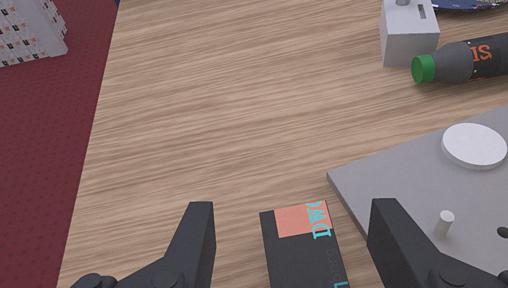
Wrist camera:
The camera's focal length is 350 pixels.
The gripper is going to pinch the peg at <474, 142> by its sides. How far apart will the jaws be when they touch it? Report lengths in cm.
5 centimeters

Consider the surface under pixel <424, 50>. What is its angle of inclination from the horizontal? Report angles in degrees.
90°

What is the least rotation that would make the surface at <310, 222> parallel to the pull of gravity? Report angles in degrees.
82°

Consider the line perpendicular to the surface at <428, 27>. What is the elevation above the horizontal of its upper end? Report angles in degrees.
90°

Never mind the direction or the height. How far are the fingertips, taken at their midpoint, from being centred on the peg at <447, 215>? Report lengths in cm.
14 centimeters

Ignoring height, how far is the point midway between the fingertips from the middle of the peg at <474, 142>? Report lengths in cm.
23 centimeters

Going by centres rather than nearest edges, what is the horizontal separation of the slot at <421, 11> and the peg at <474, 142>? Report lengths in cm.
19 centimeters

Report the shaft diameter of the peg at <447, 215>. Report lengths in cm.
1 centimeter

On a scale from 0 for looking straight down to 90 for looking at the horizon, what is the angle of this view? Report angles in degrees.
43°

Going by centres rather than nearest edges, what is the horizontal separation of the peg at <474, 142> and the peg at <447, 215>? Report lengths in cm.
10 centimeters

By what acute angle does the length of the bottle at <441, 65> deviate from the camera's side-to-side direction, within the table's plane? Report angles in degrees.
6°

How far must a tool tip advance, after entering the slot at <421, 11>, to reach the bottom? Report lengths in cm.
1 centimeter

